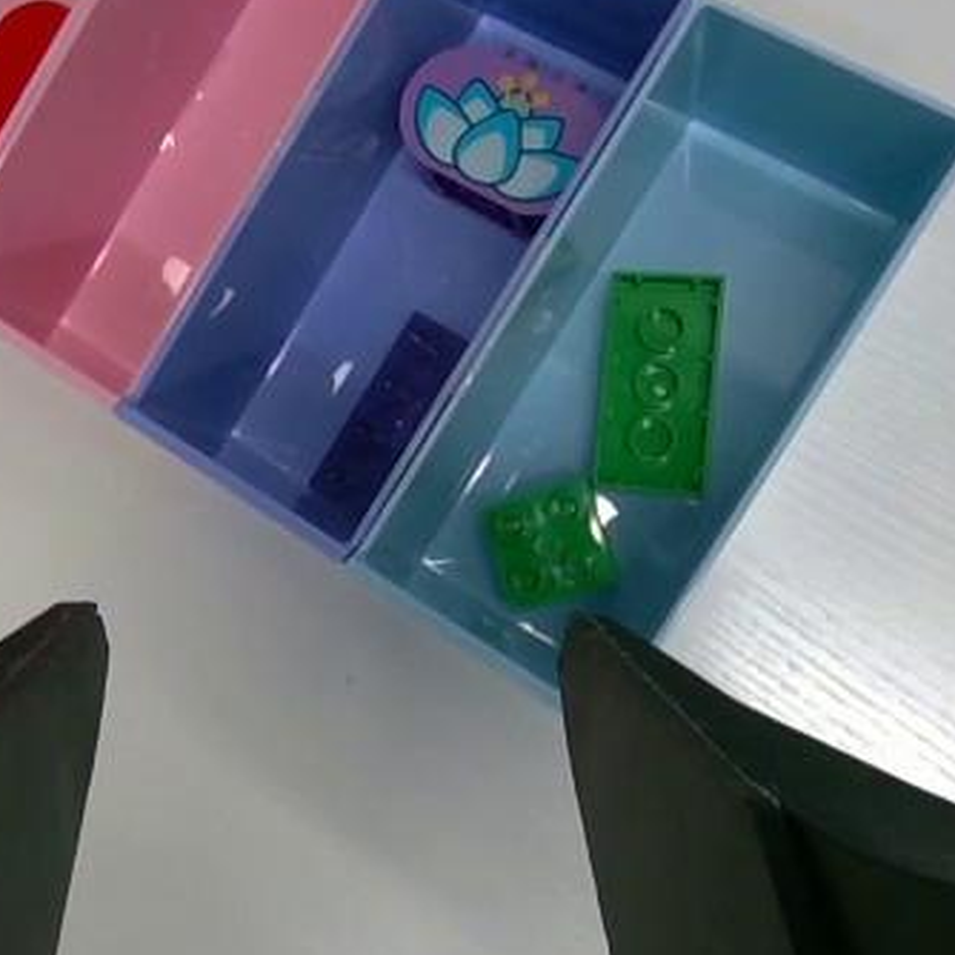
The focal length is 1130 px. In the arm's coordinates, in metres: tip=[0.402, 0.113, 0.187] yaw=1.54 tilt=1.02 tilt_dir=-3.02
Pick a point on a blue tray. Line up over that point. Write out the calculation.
Blue tray: at (770, 167)
Going straight down, the gripper lands at: (457, 642)
Error right in the picture ≈ 0.087 m
Error up in the picture ≈ 0.138 m
Picture right, in the arm's axes = (cos(yaw), sin(yaw)) = (cos(1.54), sin(1.54)) = (0.031, 1.000)
Picture up, in the arm's axes = (-sin(yaw), cos(yaw)) = (-1.000, 0.031)
Move = error right × picture right + error up × picture up = 0.087 × (0.031, 1.000) + 0.138 × (-1.000, 0.031) = (-0.135, 0.091) m
Target = tip + move = (0.402, 0.113) + (-0.135, 0.091) = (0.267, 0.204) m
Distance to move = √((-0.135)² + 0.091²) = 0.163 m
Lined up before the move (within 0.02 m)? 0.163 ≥ 0.02, so no
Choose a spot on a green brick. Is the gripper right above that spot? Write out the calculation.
Green brick: at (661, 335)
Going straight down, the gripper lands at: (457, 642)
Error right in the picture ≈ 0.053 m
Error up in the picture ≈ 0.087 m
Picture right, in the arm's axes = (cos(yaw), sin(yaw)) = (cos(1.54), sin(1.54)) = (0.031, 1.000)
Picture up, in the arm's axes = (-sin(yaw), cos(yaw)) = (-1.000, 0.031)
Move = error right × picture right + error up × picture up = 0.053 × (0.031, 1.000) + 0.087 × (-1.000, 0.031) = (-0.085, 0.056) m
Target = tip + move = (0.402, 0.113) + (-0.085, 0.056) = (0.317, 0.169) m
Distance to move = √((-0.085)² + 0.056²) = 0.102 m
Lined up (within 0.02 m)? 0.102 ≥ 0.02, so no
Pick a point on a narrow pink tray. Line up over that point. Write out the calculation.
Narrow pink tray: at (130, 164)
Going straight down, the gripper lands at: (457, 642)
Error right in the picture ≈ -0.114 m
Error up in the picture ≈ 0.158 m
Picture right, in the arm's axes = (cos(yaw), sin(yaw)) = (cos(1.54), sin(1.54)) = (0.031, 1.000)
Picture up, in the arm's axes = (-sin(yaw), cos(yaw)) = (-1.000, 0.031)
Move = error right × picture right + error up × picture up = -0.114 × (0.031, 1.000) + 0.158 × (-1.000, 0.031) = (-0.162, -0.109) m
Target = tip + move = (0.402, 0.113) + (-0.162, -0.109) = (0.240, 0.004) m
Distance to move = √((-0.162)² + (-0.109)²) = 0.195 m
Lined up before the move (within 0.02 m)? 0.195 ≥ 0.02, so no
